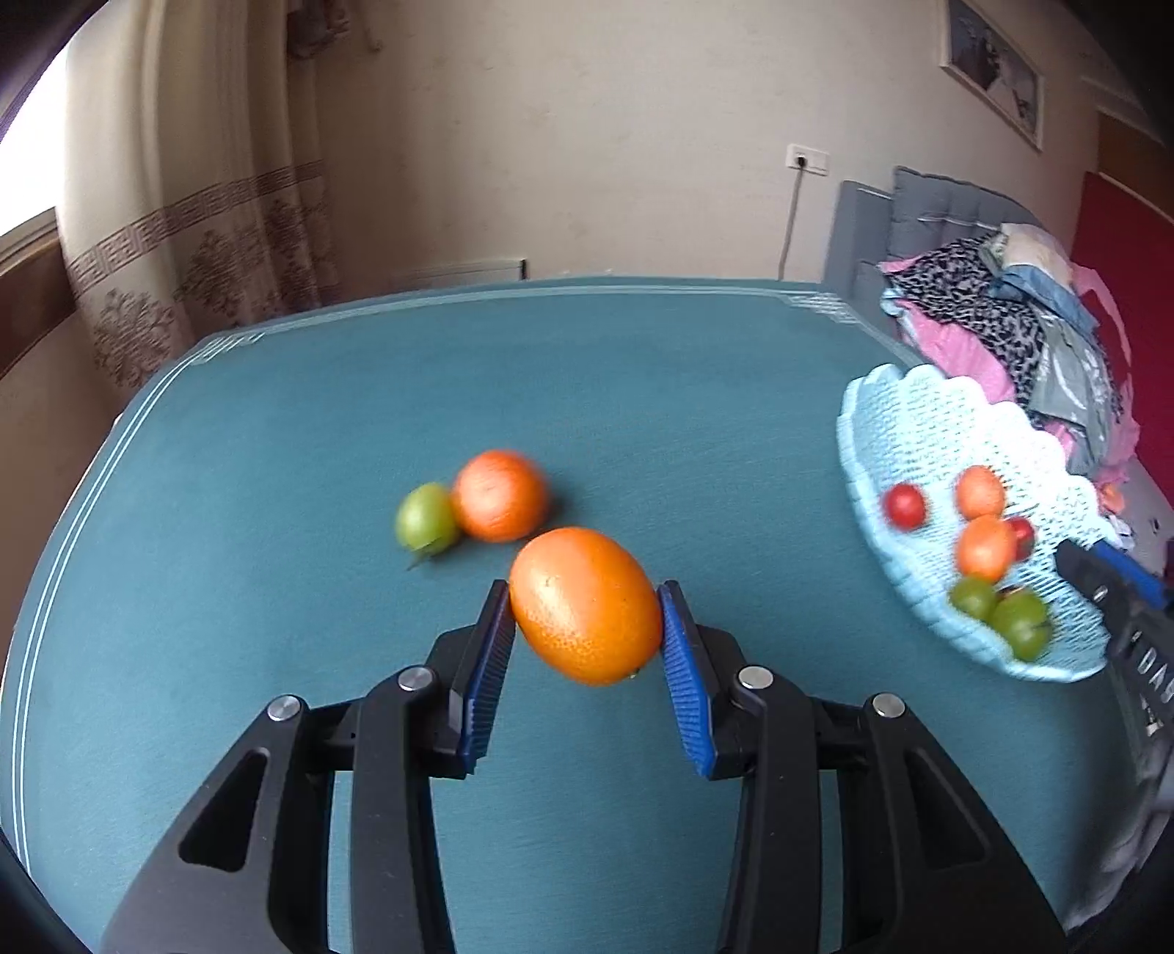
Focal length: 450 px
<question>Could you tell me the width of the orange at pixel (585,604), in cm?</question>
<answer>3.3 cm</answer>
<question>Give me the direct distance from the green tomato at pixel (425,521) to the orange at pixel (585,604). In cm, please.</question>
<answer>10.2 cm</answer>
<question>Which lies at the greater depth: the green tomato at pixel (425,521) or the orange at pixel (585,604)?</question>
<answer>the green tomato</answer>
